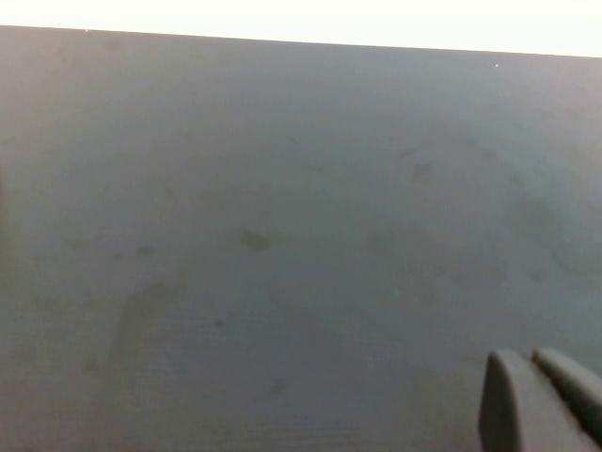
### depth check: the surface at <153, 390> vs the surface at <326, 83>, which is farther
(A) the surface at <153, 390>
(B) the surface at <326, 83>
B

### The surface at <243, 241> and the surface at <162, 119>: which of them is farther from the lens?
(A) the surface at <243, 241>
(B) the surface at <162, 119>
B

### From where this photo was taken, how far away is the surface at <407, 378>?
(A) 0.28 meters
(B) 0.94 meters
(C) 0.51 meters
A

